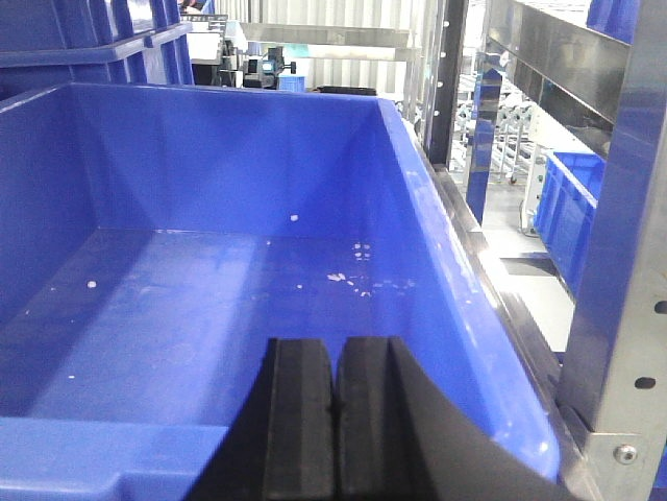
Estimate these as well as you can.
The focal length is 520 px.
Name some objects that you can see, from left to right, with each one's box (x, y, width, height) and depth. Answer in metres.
blue plastic bin: [0, 84, 560, 417]; 0.576 m
blue plastic bin: [0, 0, 193, 99]; 0.543 m
blue plastic bin: [535, 152, 69, 144]; 0.917 m

